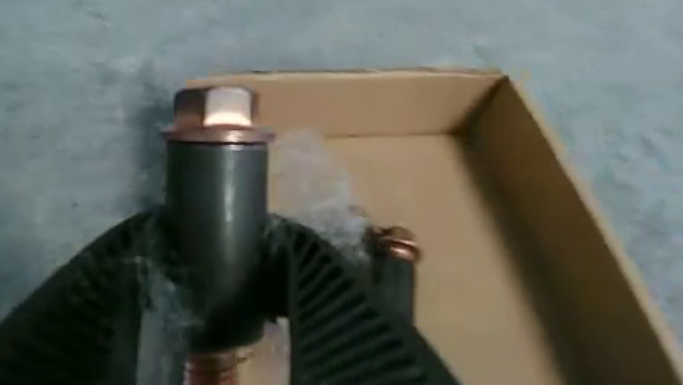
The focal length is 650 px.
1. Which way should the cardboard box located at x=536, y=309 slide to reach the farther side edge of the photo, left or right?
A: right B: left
B: left
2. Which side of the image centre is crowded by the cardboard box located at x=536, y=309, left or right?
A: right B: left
A: right
